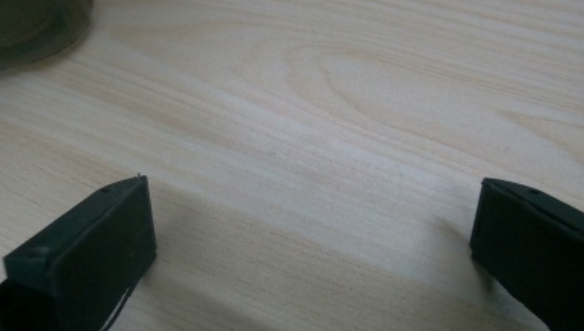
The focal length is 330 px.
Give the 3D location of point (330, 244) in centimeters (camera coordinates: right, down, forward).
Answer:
(1.1, 2.3, 9.7)

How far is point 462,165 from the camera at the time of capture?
0.11 metres

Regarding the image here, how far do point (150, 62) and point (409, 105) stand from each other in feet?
0.33

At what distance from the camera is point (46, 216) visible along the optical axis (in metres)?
0.10

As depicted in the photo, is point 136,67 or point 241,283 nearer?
point 241,283

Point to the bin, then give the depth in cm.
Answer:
(15, 23), 12.4 cm

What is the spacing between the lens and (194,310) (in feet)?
0.29

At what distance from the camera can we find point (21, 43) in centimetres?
12.7

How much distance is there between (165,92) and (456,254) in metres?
0.11

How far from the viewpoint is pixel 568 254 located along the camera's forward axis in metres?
0.06

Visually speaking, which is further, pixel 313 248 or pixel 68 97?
pixel 68 97

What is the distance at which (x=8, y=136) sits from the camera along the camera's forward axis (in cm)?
11.1

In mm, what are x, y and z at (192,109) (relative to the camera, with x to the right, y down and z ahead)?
(-36, -20, 118)

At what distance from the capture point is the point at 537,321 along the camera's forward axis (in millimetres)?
88

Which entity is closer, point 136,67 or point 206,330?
point 206,330

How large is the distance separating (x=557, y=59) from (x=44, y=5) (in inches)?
8.00

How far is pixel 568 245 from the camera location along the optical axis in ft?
0.20

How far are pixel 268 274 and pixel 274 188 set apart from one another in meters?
0.03
